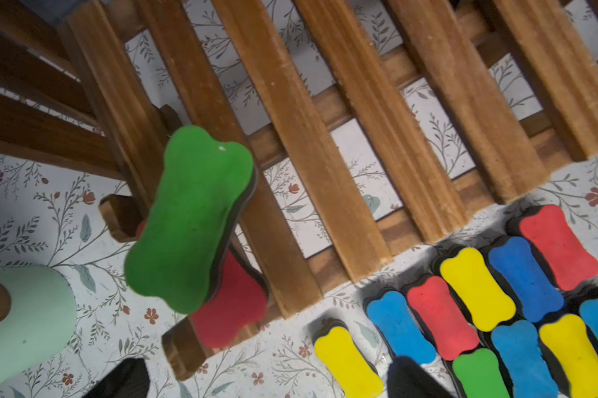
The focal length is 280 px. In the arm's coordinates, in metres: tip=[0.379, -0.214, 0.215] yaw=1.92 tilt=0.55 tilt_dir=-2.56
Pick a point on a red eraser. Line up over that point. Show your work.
Red eraser: at (232, 305)
Where the gripper would land: (277, 320)
Error right in the picture ~ -0.019 m
Error up in the picture ~ 0.013 m
Picture right, in the arm's axes = (cos(yaw), sin(yaw)) = (cos(1.92), sin(1.92)) = (-0.342, 0.940)
Picture up, in the arm's axes = (-sin(yaw), cos(yaw)) = (-0.940, -0.342)
Move = error right * picture right + error up * picture up = -0.019 * (-0.342, 0.940) + 0.013 * (-0.940, -0.342) = (-0.006, -0.022) m
Target = tip + move = (0.379, -0.214) + (-0.006, -0.022) = (0.373, -0.236) m
Length of the move = sqrt((-0.006)**2 + (-0.022)**2) = 0.023 m
Lined up to begin with (within 0.02 m)? 0.023 >= 0.02, so no
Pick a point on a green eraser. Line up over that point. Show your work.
Green eraser: at (189, 221)
Where the gripper would land: (277, 320)
Error right in the picture ~ -0.031 m
Error up in the picture ~ 0.049 m
Picture right, in the arm's axes = (cos(yaw), sin(yaw)) = (cos(1.92), sin(1.92)) = (-0.342, 0.940)
Picture up, in the arm's axes = (-sin(yaw), cos(yaw)) = (-0.940, -0.342)
Move = error right * picture right + error up * picture up = -0.031 * (-0.342, 0.940) + 0.049 * (-0.940, -0.342) = (-0.035, -0.046) m
Target = tip + move = (0.379, -0.214) + (-0.035, -0.046) = (0.344, -0.260) m
Length of the move = sqrt((-0.035)**2 + (-0.046)**2) = 0.058 m
Lined up to begin with (within 0.02 m)? 0.058 >= 0.02, so no
